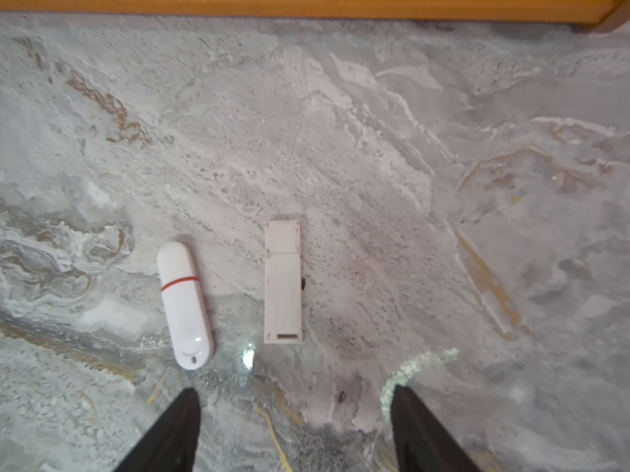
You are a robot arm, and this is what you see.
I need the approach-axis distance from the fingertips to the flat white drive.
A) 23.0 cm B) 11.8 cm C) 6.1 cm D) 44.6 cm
C
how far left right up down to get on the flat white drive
0.6 cm to the left; 0.1 cm up
